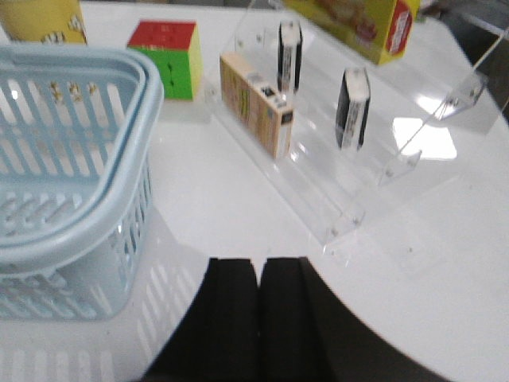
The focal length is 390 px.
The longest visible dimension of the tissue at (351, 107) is 8.5 cm.
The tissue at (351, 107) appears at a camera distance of 39.8 cm.
